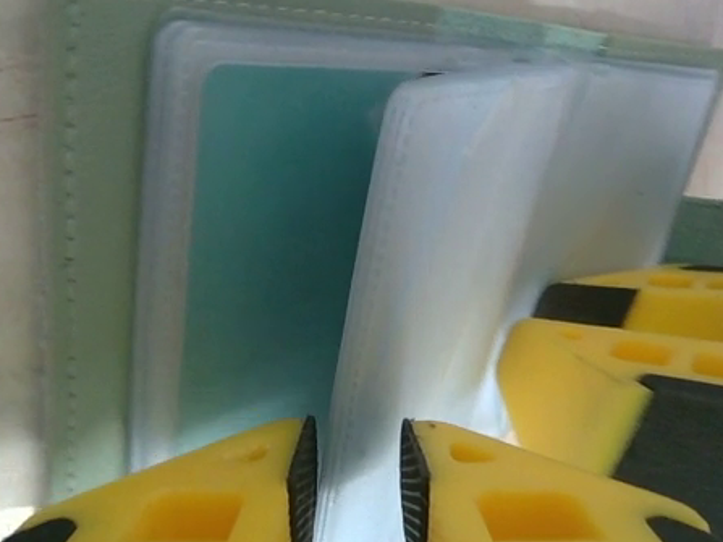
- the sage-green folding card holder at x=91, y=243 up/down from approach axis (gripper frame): Up by 0.031 metres.
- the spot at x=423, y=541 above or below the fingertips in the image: Below.
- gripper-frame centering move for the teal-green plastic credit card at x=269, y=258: Left by 0.014 metres; up by 0.022 metres.
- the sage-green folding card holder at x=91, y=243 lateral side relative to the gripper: Left.
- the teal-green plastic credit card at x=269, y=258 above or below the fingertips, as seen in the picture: Above.
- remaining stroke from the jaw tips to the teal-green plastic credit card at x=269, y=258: 0.019 metres.
